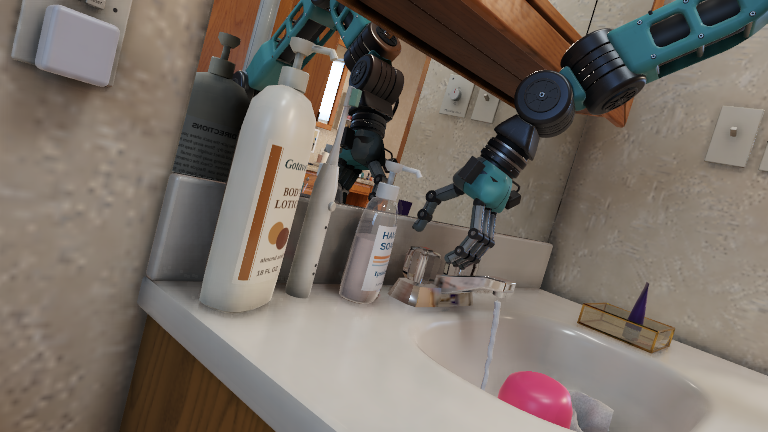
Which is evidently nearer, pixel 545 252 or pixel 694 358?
pixel 694 358

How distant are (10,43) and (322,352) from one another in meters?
0.343

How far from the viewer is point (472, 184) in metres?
0.661

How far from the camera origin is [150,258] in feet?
1.656

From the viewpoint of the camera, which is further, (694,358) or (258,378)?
(694,358)

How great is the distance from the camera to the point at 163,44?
0.468 m

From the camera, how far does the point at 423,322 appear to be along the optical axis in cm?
63.5

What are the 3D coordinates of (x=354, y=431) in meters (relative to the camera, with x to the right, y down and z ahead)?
(-0.019, 0.137, 0.324)

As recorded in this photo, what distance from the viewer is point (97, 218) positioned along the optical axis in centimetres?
46.5

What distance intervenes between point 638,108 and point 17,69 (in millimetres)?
1104

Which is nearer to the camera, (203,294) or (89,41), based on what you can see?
(89,41)

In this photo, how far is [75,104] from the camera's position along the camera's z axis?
430mm

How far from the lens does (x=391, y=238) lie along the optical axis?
0.642 meters

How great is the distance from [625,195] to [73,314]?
40.75 inches

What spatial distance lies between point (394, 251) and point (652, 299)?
61.9 cm

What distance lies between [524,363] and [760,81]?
711 millimetres

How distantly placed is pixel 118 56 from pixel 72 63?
5.4cm

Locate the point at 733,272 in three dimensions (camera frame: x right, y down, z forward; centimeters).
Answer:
(65.9, 10.7, 96.2)

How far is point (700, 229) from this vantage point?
39.57 inches

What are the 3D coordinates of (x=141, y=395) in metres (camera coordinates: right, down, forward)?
(-0.243, 0.180, 0.511)

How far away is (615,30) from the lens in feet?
2.015

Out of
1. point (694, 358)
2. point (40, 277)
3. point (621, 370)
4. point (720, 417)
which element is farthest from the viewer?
point (694, 358)

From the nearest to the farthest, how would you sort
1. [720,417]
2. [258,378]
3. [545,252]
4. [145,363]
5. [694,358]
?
[258,378] → [145,363] → [720,417] → [694,358] → [545,252]
